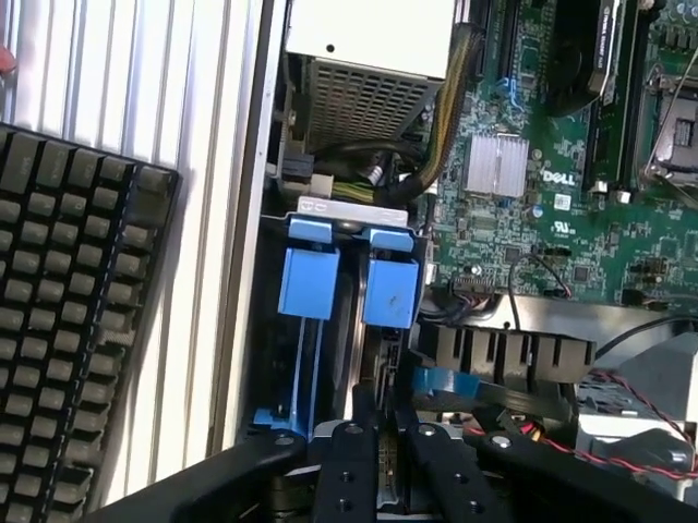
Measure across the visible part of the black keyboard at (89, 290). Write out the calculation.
Physical size ≈ 23.5 cm
Edges: (89, 148), (89, 494)
Size in the image = 494 - 148 = 346 px
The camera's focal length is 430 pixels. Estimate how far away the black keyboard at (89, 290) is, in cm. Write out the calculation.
Depth = focal length · physical size / size in the image = 430 · 23.5 / 346 = 29.2 cm
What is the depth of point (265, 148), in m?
0.154
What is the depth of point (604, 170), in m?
0.311
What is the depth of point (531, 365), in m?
0.251
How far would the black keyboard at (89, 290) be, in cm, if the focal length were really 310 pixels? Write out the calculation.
Depth = focal length · physical size / size in the image = 310 · 23.5 / 346 = 21.1 cm
